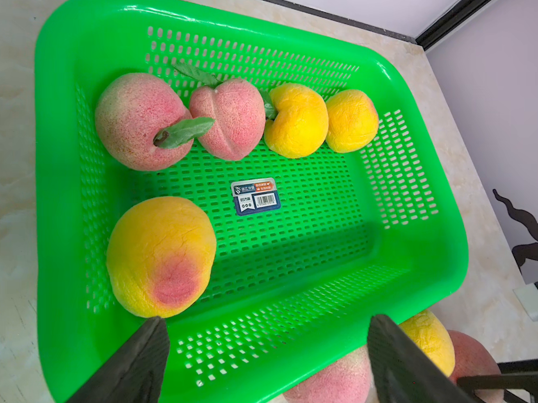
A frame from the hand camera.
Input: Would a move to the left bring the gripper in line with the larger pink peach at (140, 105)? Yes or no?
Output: yes
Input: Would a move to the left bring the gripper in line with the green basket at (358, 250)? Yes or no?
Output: no
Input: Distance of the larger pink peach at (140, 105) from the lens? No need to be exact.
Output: 0.19 metres
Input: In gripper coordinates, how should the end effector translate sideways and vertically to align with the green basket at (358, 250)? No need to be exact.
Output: 0.12 metres right and 0.14 metres down
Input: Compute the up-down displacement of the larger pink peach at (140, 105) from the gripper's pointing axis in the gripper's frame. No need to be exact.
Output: 0.04 metres up
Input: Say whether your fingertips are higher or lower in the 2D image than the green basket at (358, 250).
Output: lower
